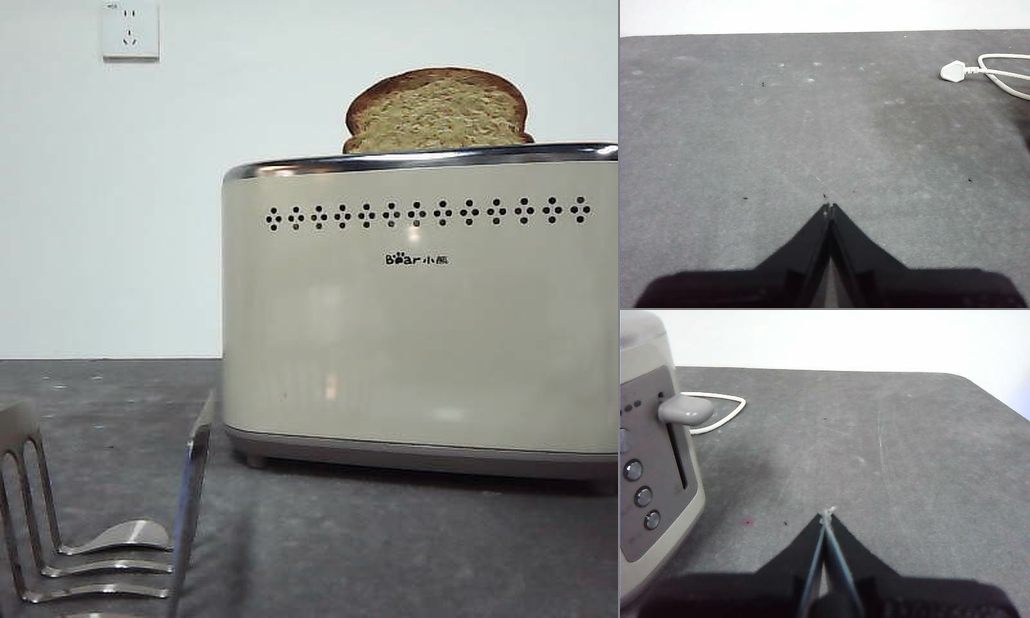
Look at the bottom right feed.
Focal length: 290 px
- Estimate the camera's range to pixel (956,421). In mm, please.
- 512mm
- how far behind pixel (803,596), depth-wise, is pixel (787,348)? In mm, please.
- 630mm
- Is pixel (633,406) at less than 400mm from the camera? Return a boolean.
- True
- Give me the depth of pixel (653,579). In mm, please.
- 214mm
- Work out whether pixel (890,436) or pixel (1014,486) is the more distant one.
- Pixel (890,436)
- Next, the distance between pixel (633,406) and pixel (803,596). In mm, please.
- 161mm
